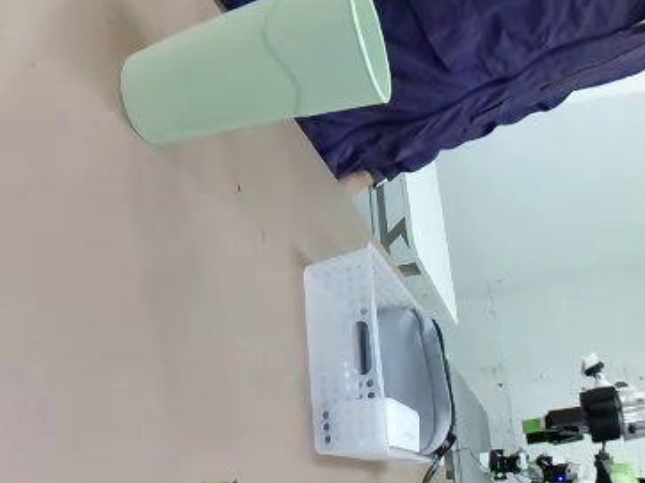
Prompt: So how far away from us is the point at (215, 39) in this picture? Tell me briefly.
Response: The range from the camera to the point at (215, 39) is 0.373 m.

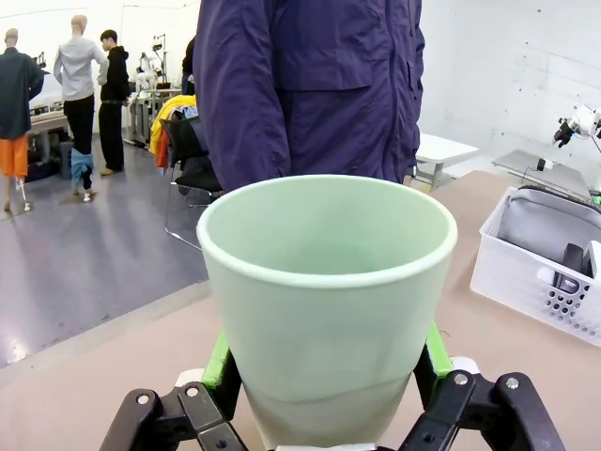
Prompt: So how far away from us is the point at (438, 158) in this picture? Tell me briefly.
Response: The range from the camera to the point at (438, 158) is 1.144 m.

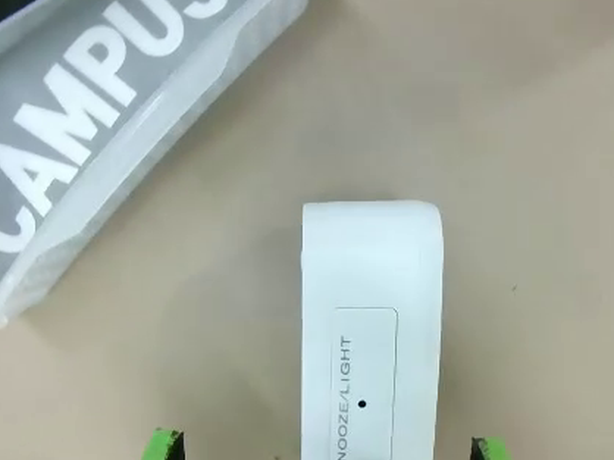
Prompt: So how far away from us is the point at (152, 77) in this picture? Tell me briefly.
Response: The range from the camera to the point at (152, 77) is 0.218 m.

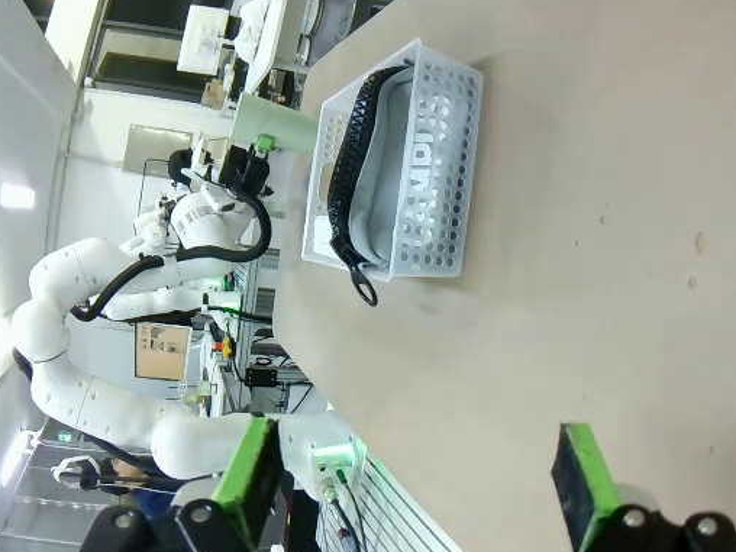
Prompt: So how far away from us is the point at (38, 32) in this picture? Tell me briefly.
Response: The range from the camera to the point at (38, 32) is 3.215 m.

